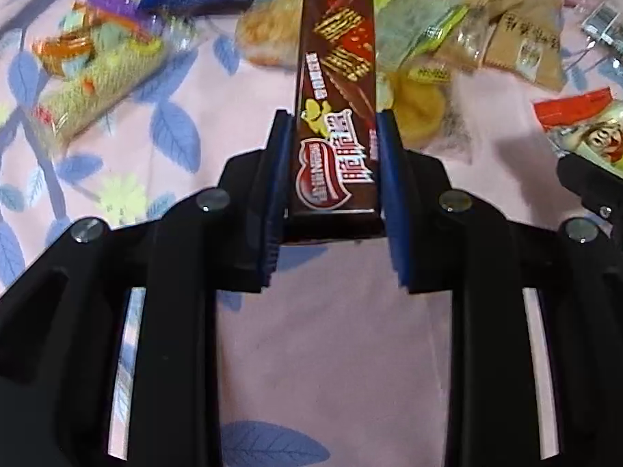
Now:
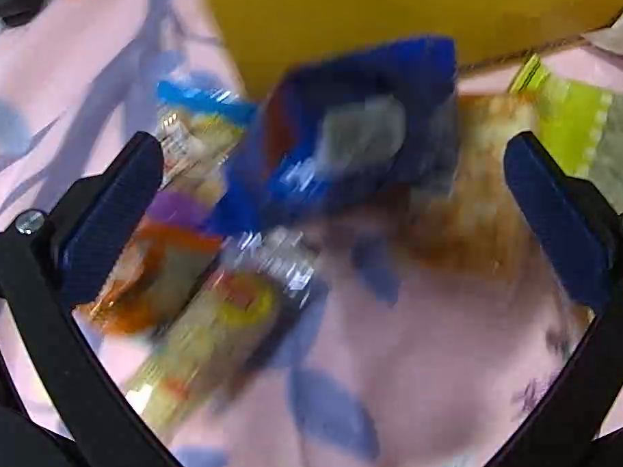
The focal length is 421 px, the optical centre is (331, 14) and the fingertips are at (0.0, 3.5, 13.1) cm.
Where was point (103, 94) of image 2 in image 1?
out of view
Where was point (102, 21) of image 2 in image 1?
out of view
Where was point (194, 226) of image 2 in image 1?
[126, 11]
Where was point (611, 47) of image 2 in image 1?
out of view
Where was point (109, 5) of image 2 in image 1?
out of view
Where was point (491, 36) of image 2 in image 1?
out of view
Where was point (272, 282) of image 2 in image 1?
[163, 40]
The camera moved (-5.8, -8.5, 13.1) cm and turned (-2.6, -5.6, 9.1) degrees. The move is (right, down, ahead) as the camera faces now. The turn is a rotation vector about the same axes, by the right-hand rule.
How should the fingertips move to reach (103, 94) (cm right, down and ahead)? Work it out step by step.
Match in image 1: out of view, so can't triangulate
Estimated depth ≈ 21.0 cm
Right of the camera ≈ -12.9 cm
Down from the camera ≈ 4.6 cm
From the fingertips = (right, down, depth) - fingertips = (-12.9, 4.6, 21.0) - (0.0, 3.5, 13.1) = (-12.9, 1.1, 7.9) cm
Between the fingers? no
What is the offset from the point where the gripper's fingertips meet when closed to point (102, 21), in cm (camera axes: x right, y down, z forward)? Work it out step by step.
Match in image 1: out of view, so can't triangulate
Estimated depth ≈ 24.6 cm
Right of the camera ≈ -14.9 cm
Down from the camera ≈ 0.5 cm
From the fingertips = (right, down, depth) - fingertips = (-14.9, 0.5, 24.6) - (0.0, 3.5, 13.1) = (-14.9, -3.0, 11.5) cm
Between the fingers? no
